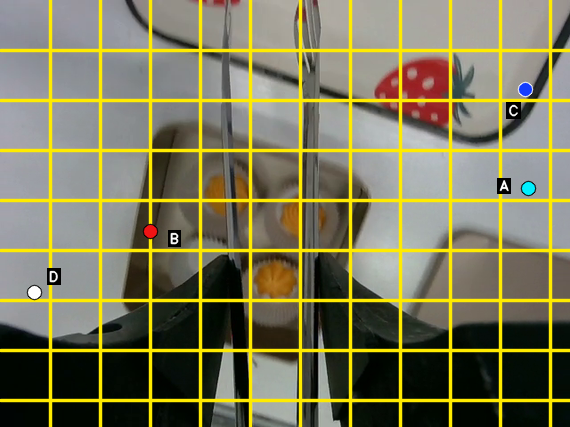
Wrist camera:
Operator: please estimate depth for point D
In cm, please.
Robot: 38.6
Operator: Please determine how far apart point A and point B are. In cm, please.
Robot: 36.2
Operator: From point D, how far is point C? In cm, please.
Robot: 52.7
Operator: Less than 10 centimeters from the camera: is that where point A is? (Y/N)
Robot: N.
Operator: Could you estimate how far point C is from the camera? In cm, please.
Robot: 29.6
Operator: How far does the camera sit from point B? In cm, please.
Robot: 34.3
